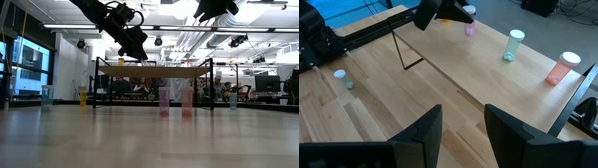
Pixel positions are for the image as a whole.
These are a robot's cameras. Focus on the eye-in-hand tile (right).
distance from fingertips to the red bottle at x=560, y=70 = 237 millimetres
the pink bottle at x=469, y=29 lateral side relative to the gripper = right
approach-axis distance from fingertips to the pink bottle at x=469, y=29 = 276 millimetres
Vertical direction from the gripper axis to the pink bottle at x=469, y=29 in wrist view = up
